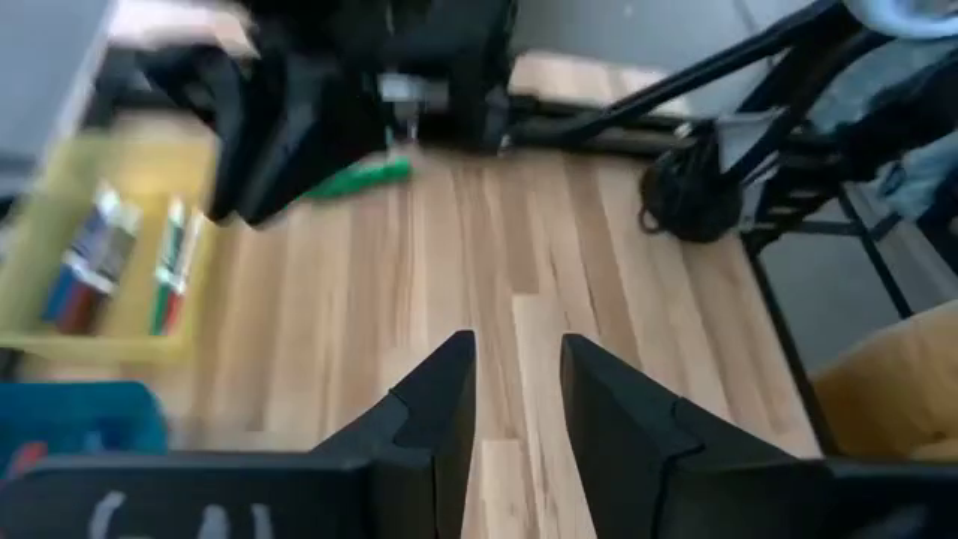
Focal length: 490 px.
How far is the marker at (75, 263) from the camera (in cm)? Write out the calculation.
Real size ≈ 13.1 cm
Opposite edges: (47, 321), (113, 190)
Size in the image = √((113 - 47)² + (321 - 190)²) = 147 px
Distance = focal length · real size / size in the image = 490 · 13.1 / 147 = 43.7 cm
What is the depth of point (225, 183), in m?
0.23
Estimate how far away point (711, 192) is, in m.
0.60
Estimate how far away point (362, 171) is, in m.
0.52
